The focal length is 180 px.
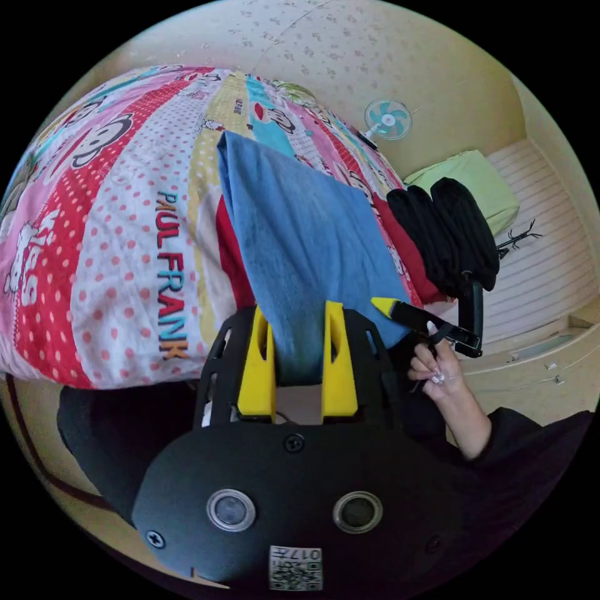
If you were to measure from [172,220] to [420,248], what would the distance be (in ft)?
1.505

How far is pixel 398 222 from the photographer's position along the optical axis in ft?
1.245

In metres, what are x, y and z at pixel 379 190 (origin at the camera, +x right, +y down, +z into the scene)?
(0.251, -0.383, 0.482)

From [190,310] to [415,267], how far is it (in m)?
0.434

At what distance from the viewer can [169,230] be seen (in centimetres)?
10.5

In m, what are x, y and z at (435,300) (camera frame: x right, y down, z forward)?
(0.353, -0.014, 0.395)

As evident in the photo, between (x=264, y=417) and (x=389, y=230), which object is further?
(x=389, y=230)

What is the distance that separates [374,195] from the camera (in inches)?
16.22

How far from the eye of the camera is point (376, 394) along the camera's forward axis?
0.066m

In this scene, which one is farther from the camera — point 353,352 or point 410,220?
point 410,220

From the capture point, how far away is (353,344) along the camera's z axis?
0.090 metres

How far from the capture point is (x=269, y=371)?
7.5 centimetres

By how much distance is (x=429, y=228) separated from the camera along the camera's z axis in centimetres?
32.3

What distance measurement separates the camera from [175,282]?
10.3 cm

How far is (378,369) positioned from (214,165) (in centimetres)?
24.2

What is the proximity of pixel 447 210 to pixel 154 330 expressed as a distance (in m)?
0.547

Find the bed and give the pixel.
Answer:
(112, 250)

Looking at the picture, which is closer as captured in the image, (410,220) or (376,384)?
(376,384)
